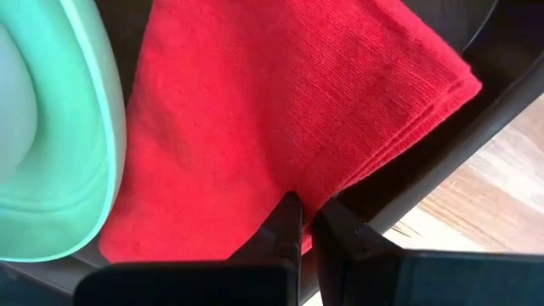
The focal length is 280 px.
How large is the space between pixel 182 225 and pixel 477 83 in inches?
6.07

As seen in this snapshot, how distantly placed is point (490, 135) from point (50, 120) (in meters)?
0.21

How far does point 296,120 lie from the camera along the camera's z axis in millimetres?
100

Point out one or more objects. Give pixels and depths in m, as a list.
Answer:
- napkin (280,101): 0.104 m

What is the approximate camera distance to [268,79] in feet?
0.35

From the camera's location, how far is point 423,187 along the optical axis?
0.379 feet

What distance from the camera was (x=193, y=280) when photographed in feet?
0.11

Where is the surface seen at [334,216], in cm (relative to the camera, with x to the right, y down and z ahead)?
(1.7, 1.8, 7.8)

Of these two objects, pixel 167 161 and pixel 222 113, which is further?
pixel 167 161

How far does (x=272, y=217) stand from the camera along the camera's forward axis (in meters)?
0.08

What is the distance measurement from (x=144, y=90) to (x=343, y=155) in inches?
3.96

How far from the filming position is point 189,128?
0.443ft

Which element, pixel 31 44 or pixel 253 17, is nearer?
pixel 253 17

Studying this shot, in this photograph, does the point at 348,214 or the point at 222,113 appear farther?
the point at 222,113

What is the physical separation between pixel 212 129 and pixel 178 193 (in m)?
0.05

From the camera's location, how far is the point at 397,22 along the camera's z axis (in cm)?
8.3

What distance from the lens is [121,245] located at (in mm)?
185

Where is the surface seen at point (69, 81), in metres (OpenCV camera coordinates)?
(-0.106, -0.037, 0.140)
